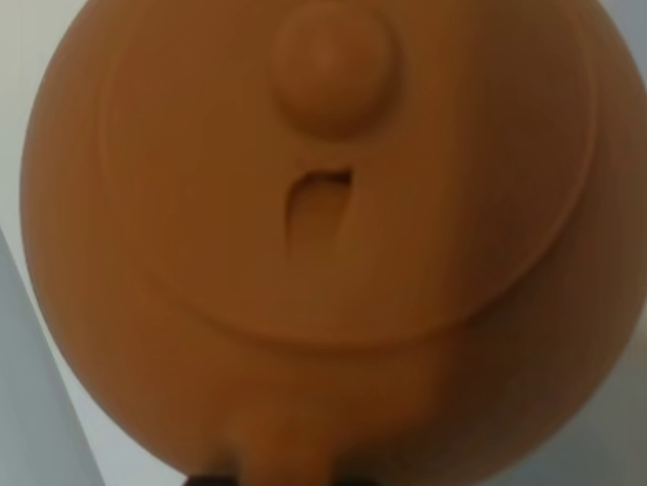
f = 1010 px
- What's the length of the vector from the surface at column 271, row 212 to the brown teapot at column 341, row 197? Measure in centimetres. Leave out the unit.
= 0.7
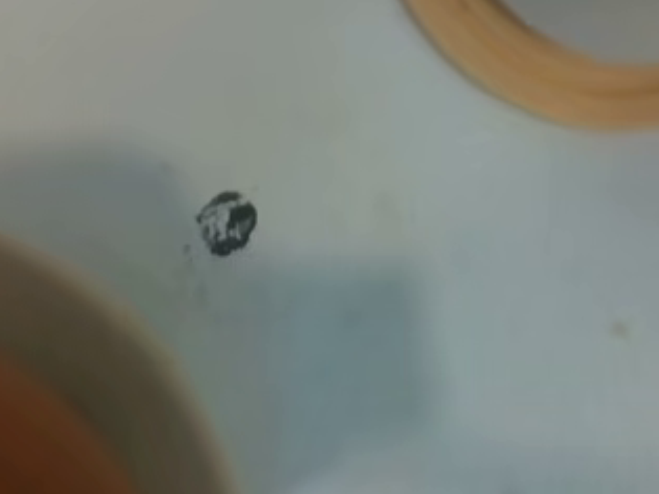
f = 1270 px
- What's the length of the vector from the surface at column 243, row 231 to the surface at column 461, row 425? Measure in centimetres. Leave out the unit.
= 4.3
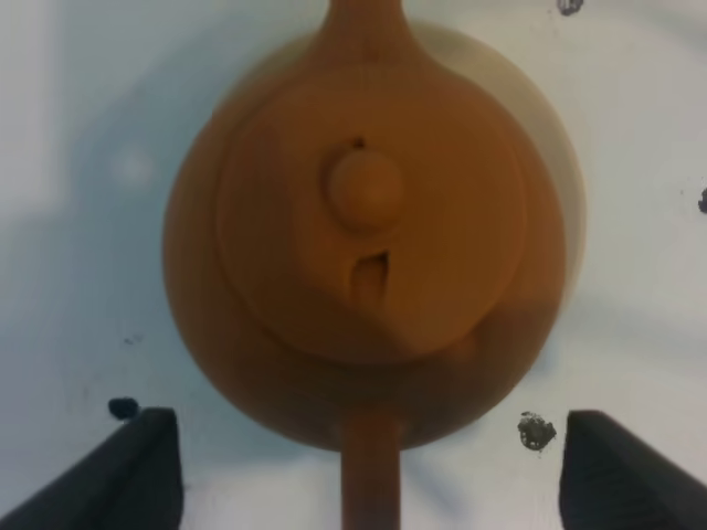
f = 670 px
- What's the length of the vector from the surface at column 33, row 443 to the saucer at column 556, row 166? Measure in centimetres. Leave out the unit.
= 16.9
